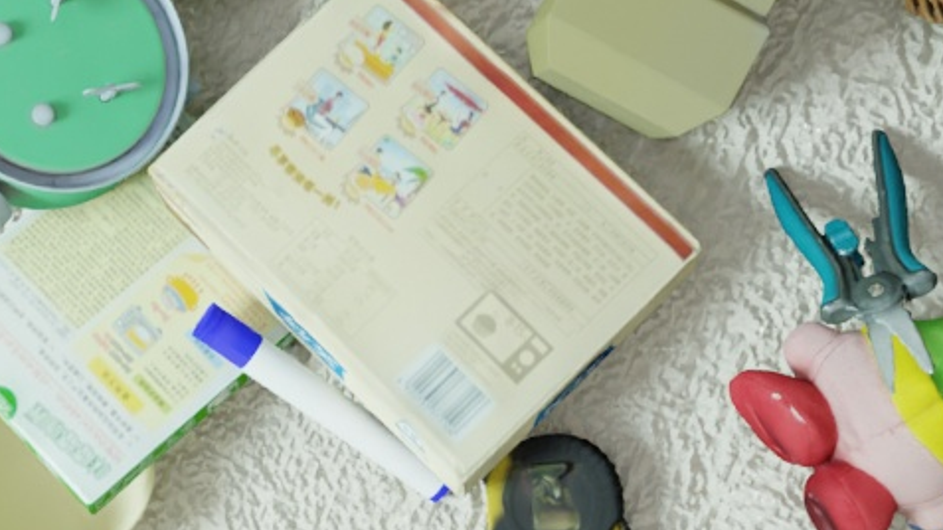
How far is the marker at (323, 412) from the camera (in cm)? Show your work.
Opposite edges: (199, 316), (448, 492)
Physical size across the line of sight ≈ 14.3 cm
Size in the image = √((448 − 199)² + (492 − 316)²) = 305 px
Focal length ≈ 1810 px
Distance = focal length × physical size / size in the image = 1810 × 14.3 / 305 = 84.9 cm
